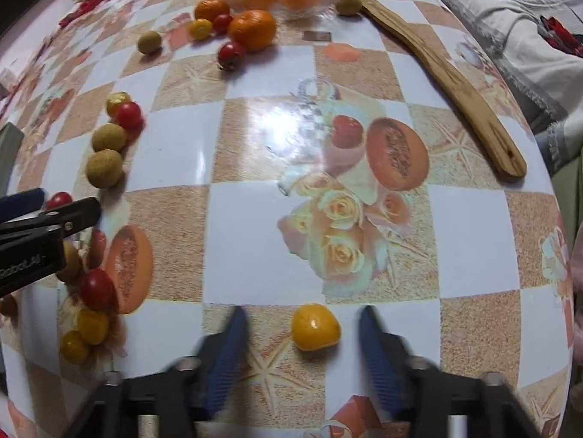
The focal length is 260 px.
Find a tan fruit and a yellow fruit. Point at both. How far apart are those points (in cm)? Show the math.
Tan fruit: pixel (105, 165), depth ≈ 12.4 cm
Yellow fruit: pixel (316, 330), depth ≈ 11.0 cm
Offset in the image plane ≈ 15.5 cm
Depth offset = 12.4 − 11.0 = 1.4 cm
Distance = √(offset in the image plane² + depth offset²) = √(15.5² + 1.4²) = 15.6 cm
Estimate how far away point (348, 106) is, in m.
0.155
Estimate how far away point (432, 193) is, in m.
0.140
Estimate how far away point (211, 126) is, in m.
0.151
